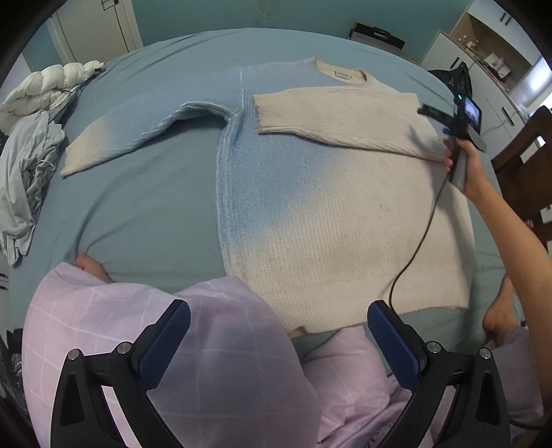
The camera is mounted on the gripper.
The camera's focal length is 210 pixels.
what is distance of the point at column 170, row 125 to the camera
346 millimetres
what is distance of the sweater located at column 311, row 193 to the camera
329 millimetres
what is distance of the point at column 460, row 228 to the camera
358 millimetres
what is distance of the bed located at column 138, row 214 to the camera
300 millimetres
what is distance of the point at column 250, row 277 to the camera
290 millimetres
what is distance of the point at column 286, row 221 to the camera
313 millimetres
